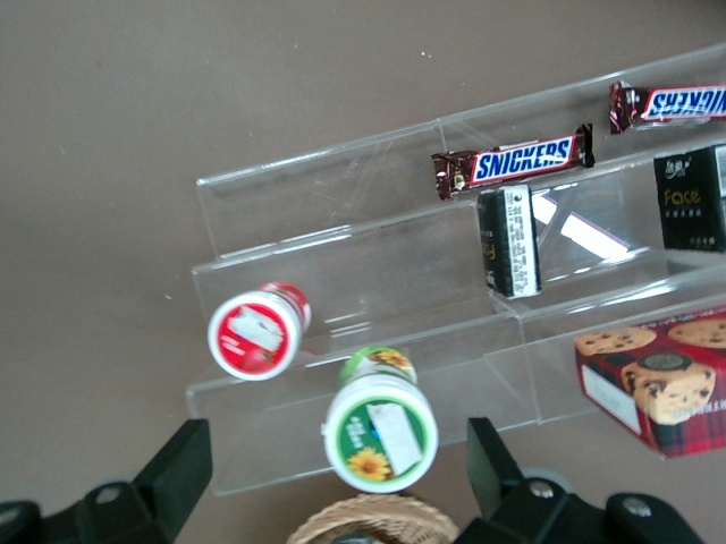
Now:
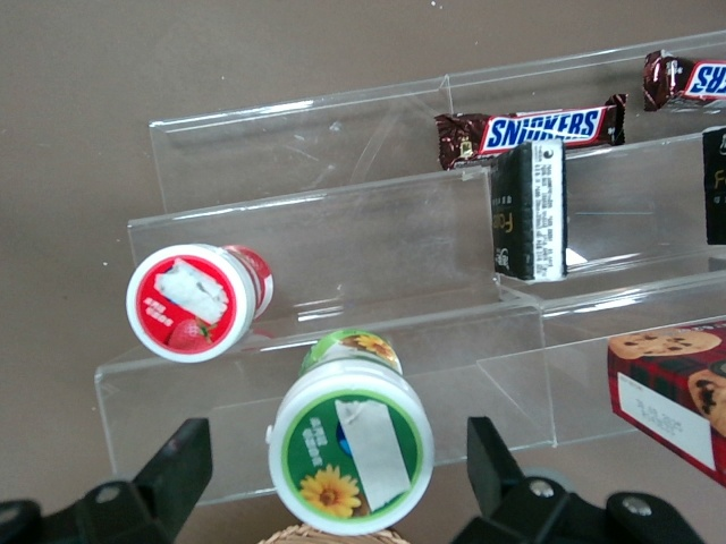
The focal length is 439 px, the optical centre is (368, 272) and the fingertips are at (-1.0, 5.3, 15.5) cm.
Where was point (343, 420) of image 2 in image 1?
[373, 417]
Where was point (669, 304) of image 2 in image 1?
[624, 306]
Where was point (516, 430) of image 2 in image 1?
[508, 413]
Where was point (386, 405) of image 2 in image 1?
[401, 405]
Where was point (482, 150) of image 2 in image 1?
[473, 181]
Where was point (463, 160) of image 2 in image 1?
[457, 190]
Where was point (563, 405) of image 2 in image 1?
[545, 390]
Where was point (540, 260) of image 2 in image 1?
[518, 280]
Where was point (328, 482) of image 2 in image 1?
[367, 458]
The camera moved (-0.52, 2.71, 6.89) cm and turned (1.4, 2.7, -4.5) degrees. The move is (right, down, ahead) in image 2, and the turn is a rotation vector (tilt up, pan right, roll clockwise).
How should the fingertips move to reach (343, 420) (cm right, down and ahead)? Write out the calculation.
Same point in image 1: (373, 417)
Lens distortion: small
Without the rotation = (373, 417) rotated by (-1.4, -2.7, 4.5) degrees = (340, 428)
Parallax in y = 428 - 420 = 8 px, too small to triangulate
Estimated depth ≈ 13.8 cm
Right of the camera = (x - centre x) × depth / focal length = (343 - 368) × 13.8 / 439 = -0.8 cm
Down from the camera = (y - centre y) × depth / focal length = (420 - 272) × 13.8 / 439 = 4.7 cm
From the fingertips = (right, down, depth) - fingertips = (-0.8, 4.7, 13.8) - (-1.0, 5.3, 15.5) = (0.2, -0.6, -1.7) cm
Is that point where the fingertips would close? yes
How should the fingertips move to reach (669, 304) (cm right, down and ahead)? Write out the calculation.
Same point in image 1: (624, 306)
Lens distortion: small
Without the rotation = (624, 306) rotated by (-1.4, -2.7, 4.5) degrees = (594, 335)
Parallax in x = 594 - 669 = -75 px
Pixels from centre = 594 - 368 = 226 px
Depth = (focal length × move right - pixels from centre × move ahead) / parallax = (439 × (-0.52) - 226 × 6.89) / (-75) = (-228.28 - 1557.14) / (-75) = -1785.42 / (-75) = 23.8 cm
Right of the camera ≈ 16.5 cm
Down from the camera ≈ 1.7 cm
From the fingertips = (right, down, depth) - fingertips = (16.5, 1.7, 23.8) - (-1.0, 5.3, 15.5) = (17.5, -3.6, 8.3) cm
Is that point where the fingertips would close? no
